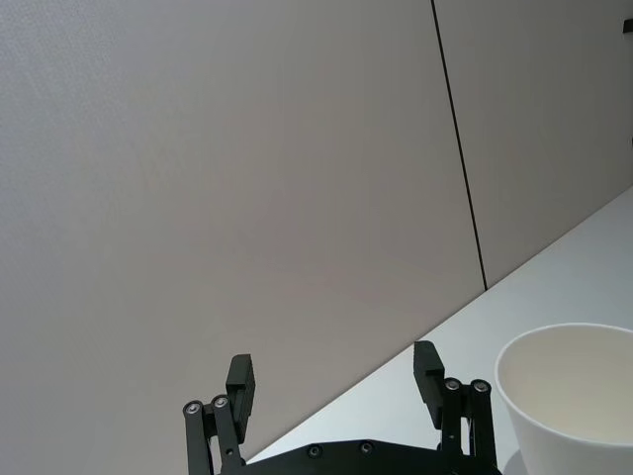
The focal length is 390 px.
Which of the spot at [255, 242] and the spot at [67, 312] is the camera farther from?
the spot at [255, 242]
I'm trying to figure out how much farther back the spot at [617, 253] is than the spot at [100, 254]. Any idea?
23.5 cm
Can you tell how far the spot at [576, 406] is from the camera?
23.5 cm
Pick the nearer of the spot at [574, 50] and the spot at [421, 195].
the spot at [421, 195]
